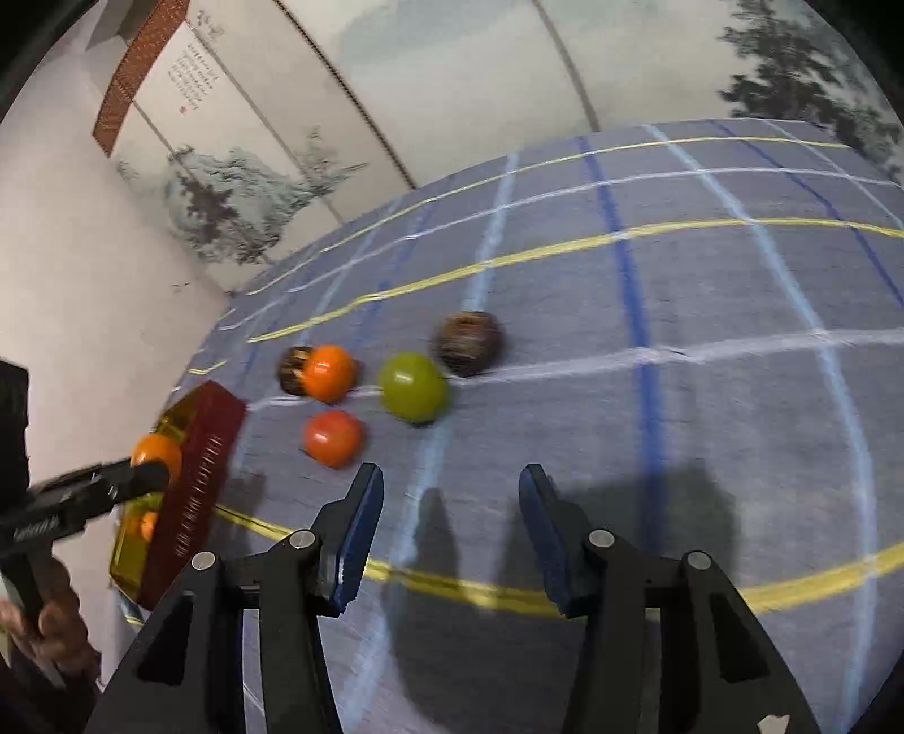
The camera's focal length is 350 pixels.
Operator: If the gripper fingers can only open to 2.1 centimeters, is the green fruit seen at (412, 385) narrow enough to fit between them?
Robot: No.
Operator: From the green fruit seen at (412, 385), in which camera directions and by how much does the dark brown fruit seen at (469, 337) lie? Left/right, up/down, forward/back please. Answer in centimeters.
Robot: right 2.8, up 2.5 and forward 1.2
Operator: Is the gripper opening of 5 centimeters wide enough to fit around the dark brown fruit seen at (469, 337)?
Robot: Yes.
